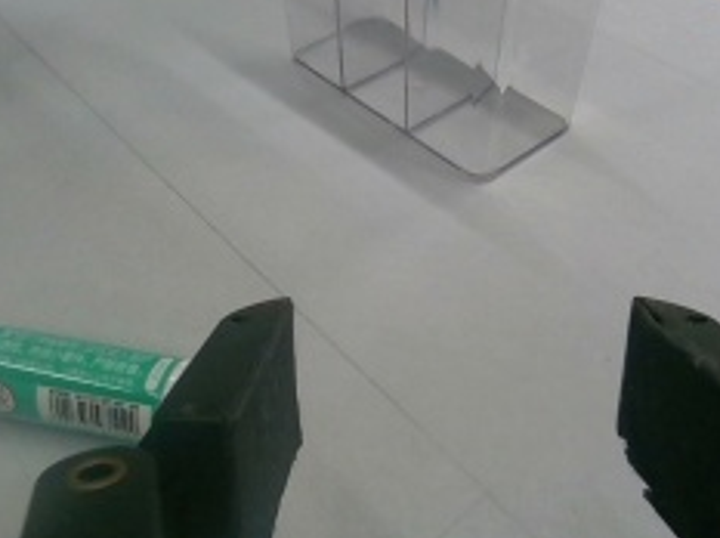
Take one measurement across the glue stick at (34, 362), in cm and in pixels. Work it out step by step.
True span ≈ 2.3 cm
Endpoints: (25, 417), (40, 332)
Apparent span = sqrt((40 - 25)^2 + (417 - 332)^2) = 86 px
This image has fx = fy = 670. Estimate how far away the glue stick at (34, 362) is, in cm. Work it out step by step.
Distance from the camera = focal length * true span / apparent span = 670 * 2.3 / 86 = 17.9 cm
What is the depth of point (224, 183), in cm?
26.0
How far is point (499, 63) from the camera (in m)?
0.218
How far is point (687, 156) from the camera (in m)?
0.271
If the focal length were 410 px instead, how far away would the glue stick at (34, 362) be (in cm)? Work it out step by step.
Distance from the camera = focal length * true span / apparent span = 410 * 2.3 / 86 = 11.0 cm
